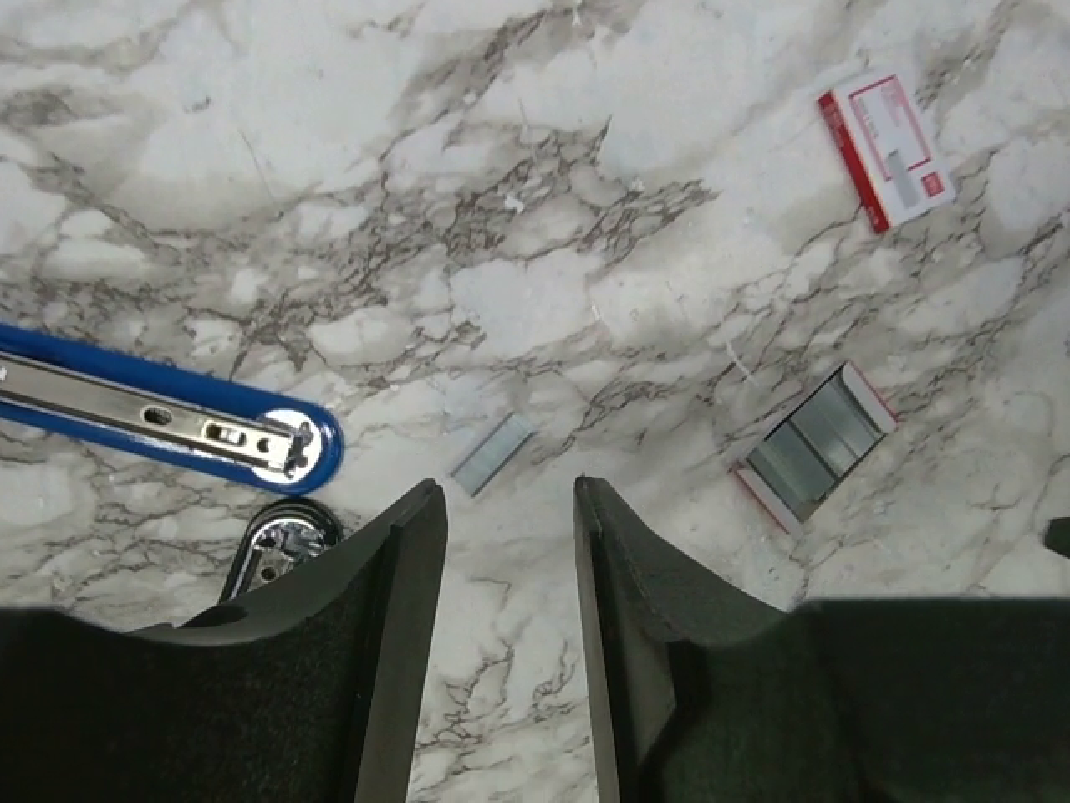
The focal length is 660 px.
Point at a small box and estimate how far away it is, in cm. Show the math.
Pixel: (900, 176)
Endpoints: (856, 78), (917, 214)
Size in the image = √((917 - 856)² + (214 - 78)²) = 149 px
True size ≈ 6.7 cm
Depth = focal length · true size / size in the image = 660 · 6.7 / 149 = 29.7 cm
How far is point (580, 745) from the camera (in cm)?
27.5
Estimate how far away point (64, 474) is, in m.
0.242
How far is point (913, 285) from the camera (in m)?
0.308
